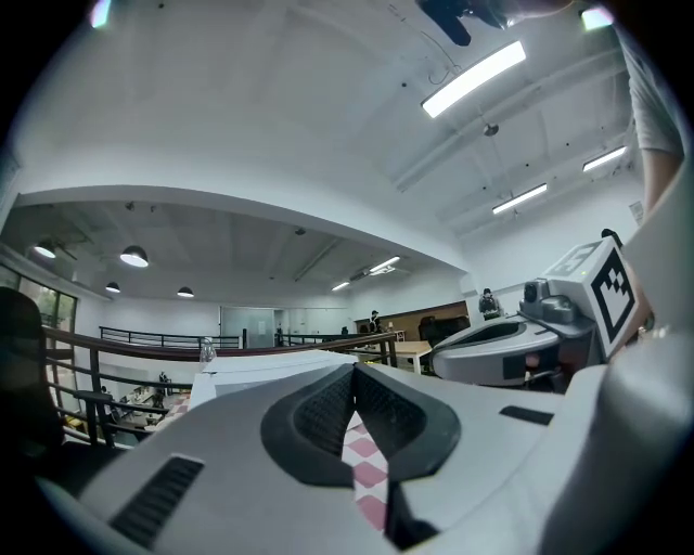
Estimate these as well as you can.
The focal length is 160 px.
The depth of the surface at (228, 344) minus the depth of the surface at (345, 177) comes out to 2.7 m.
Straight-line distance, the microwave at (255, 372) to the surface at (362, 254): 4.6 m.
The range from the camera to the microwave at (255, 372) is 0.4 m.
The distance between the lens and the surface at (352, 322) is 5.8 m.
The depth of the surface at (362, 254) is 4.8 m.
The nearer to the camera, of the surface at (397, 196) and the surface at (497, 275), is the surface at (397, 196).
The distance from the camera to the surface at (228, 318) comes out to 4.9 m.
